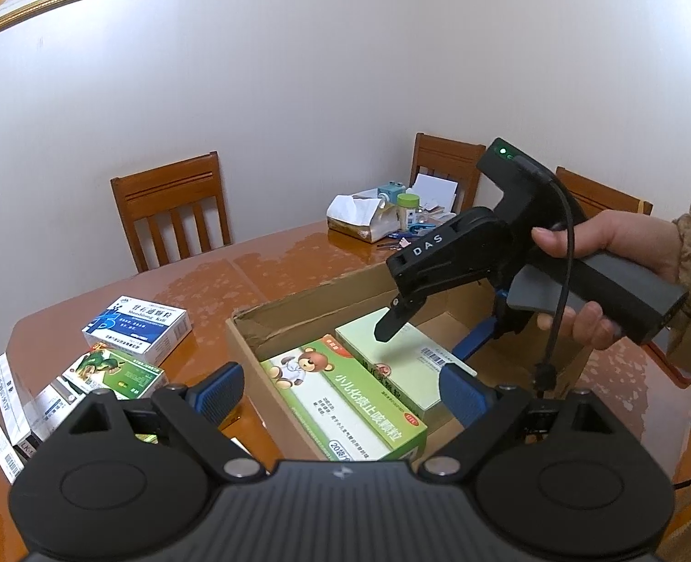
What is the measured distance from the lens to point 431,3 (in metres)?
1.083

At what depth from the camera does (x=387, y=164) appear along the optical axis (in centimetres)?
151.0

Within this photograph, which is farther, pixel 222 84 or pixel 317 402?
pixel 222 84

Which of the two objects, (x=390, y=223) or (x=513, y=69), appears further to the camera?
(x=513, y=69)

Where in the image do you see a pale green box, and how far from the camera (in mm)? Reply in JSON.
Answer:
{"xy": [404, 367], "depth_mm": 298}

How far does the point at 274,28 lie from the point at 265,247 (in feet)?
2.963

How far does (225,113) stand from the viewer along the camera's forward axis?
40.55 inches

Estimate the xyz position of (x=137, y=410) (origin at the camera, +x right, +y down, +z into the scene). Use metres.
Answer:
(-0.061, 0.037, 0.081)

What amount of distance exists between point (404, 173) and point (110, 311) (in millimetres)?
1447

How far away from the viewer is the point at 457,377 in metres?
0.120

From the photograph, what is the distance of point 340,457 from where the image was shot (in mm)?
225

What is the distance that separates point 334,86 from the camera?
1.208 m

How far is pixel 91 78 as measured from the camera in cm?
70.4

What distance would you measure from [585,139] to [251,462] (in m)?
1.257

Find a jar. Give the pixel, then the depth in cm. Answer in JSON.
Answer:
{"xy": [407, 206], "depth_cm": 69.8}

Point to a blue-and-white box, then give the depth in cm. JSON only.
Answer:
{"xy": [137, 328], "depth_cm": 37.9}

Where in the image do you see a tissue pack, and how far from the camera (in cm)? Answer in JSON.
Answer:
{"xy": [355, 216], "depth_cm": 68.0}

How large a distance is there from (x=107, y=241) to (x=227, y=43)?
2.615 ft

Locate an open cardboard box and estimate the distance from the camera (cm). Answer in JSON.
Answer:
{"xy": [309, 308], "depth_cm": 33.8}

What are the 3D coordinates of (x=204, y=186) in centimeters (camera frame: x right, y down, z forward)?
(-48.2, -32.4, 106.6)

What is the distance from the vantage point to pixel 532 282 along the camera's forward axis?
0.714ft
